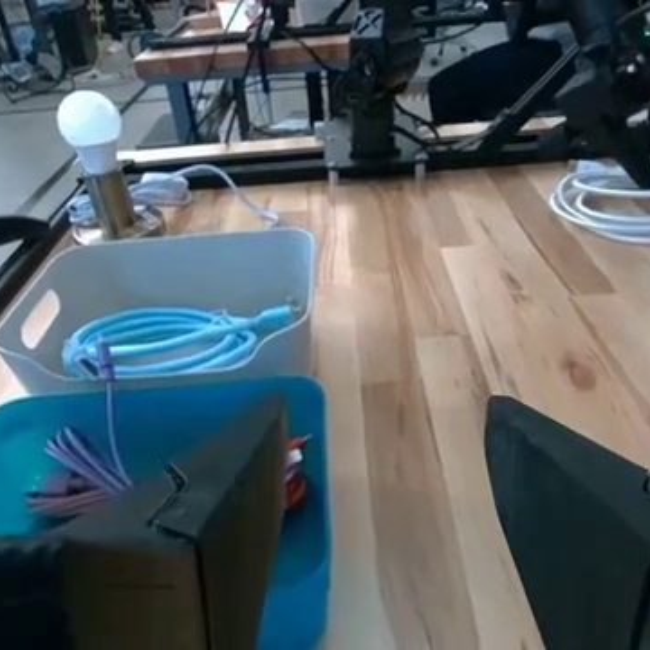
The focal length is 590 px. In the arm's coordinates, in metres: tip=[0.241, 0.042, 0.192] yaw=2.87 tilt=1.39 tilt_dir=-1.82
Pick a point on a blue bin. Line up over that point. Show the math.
Blue bin: at (165, 416)
Spot straight below the gripper: below the image
Error right in the image ≈ -0.128 m
Error up in the image ≈ 0.182 m
Image right, in the arm's axes = (cos(yaw), sin(yaw)) = (cos(2.87), sin(2.87)) = (-0.963, 0.268)
Image up, in the arm's axes = (-sin(yaw), cos(yaw)) = (-0.268, -0.963)
Move = error right × image right + error up × image up = -0.128 × (-0.963, 0.268) + 0.182 × (-0.268, -0.963) = (0.074, -0.210) m
New position = tip + move = (0.241, 0.042) + (0.074, -0.210) = (0.315, -0.168) m
Distance to move = √(0.074² + (-0.210)²) = 0.223 m
Lined up to begin with (within 0.02 m)? 0.223 ≥ 0.02, so no
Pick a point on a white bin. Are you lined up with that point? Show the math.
White bin: at (237, 271)
Spot straight below the gripper: below the image
Error right in the image ≈ -0.109 m
Error up in the image ≈ 0.349 m
Image right, in the arm's axes = (cos(yaw), sin(yaw)) = (cos(2.87), sin(2.87)) = (-0.963, 0.268)
Image up, in the arm's axes = (-sin(yaw), cos(yaw)) = (-0.268, -0.963)
Move = error right × image right + error up × image up = -0.109 × (-0.963, 0.268) + 0.349 × (-0.268, -0.963) = (0.011, -0.365) m
New position = tip + move = (0.241, 0.042) + (0.011, -0.365) = (0.252, -0.323) m
Distance to move = √(0.011² + (-0.365)²) = 0.365 m
Lined up (within 0.02 m)? 0.365 ≥ 0.02, so no
